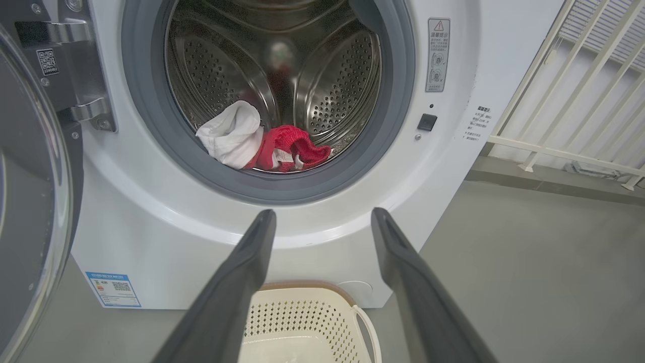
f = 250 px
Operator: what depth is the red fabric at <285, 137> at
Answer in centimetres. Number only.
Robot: 38.8
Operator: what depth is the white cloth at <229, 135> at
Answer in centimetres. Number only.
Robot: 37.3
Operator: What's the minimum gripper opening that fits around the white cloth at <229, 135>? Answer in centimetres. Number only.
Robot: 9.3
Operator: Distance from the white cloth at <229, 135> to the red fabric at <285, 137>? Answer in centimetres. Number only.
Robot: 8.4
